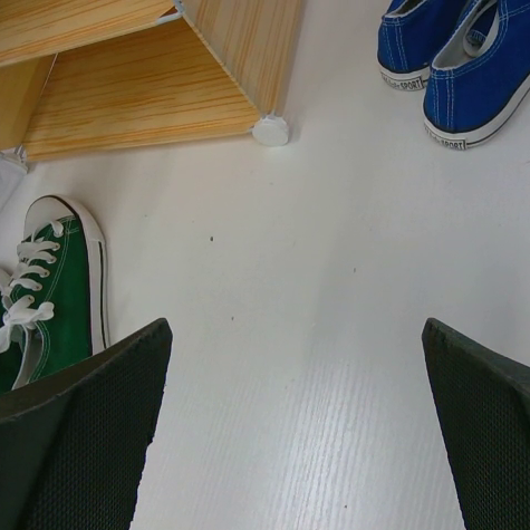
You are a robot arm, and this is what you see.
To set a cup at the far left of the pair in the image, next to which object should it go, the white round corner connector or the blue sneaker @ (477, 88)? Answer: the white round corner connector
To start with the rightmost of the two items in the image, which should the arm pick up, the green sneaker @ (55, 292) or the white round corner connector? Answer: the white round corner connector
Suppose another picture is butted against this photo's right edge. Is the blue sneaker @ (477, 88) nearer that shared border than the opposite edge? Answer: yes
